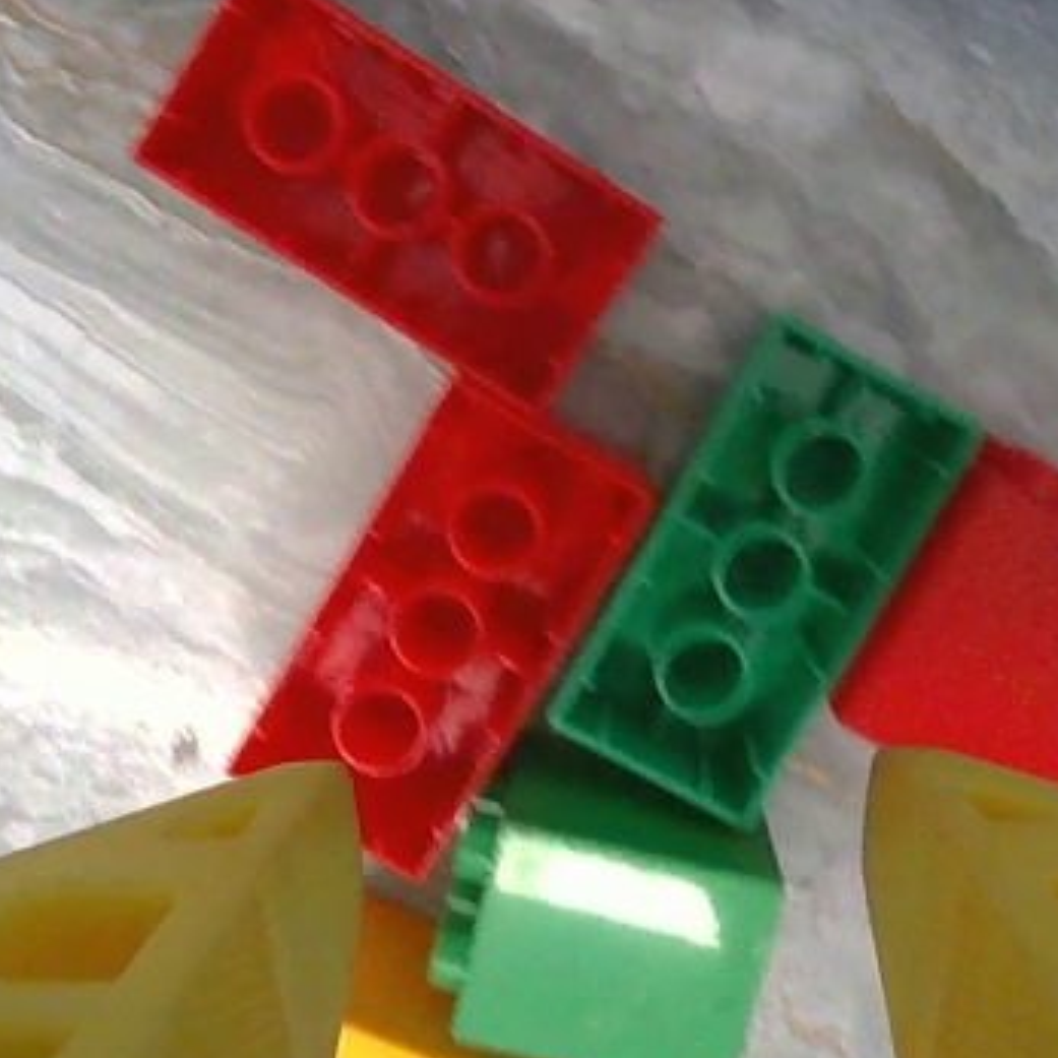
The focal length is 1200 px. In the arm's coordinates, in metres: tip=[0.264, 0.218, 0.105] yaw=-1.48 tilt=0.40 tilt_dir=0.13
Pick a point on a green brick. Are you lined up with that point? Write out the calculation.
Green brick: at (766, 562)
Going straight down, the gripper lands at: (618, 608)
Offset right in the image: about 0.020 m
Offset up in the image: about 0.004 m
Image right, in the arm's axes = (cos(yaw), sin(yaw)) = (cos(-1.48), sin(-1.48)) = (0.091, -0.996)
Image up, in the arm's axes = (-sin(yaw), cos(yaw)) = (0.996, 0.091)
Move = offset right * image right + offset up * image up = 0.020 * (0.091, -0.996) + 0.004 * (0.996, 0.091) = (0.006, -0.020) m
Goal = tip + move = (0.264, 0.218) + (0.006, -0.020) = (0.270, 0.198) m
Distance to move = sqrt(0.006^2 + (-0.020)^2) = 0.021 m
Lined up (within 0.02 m)? 0.021 >= 0.02, so no
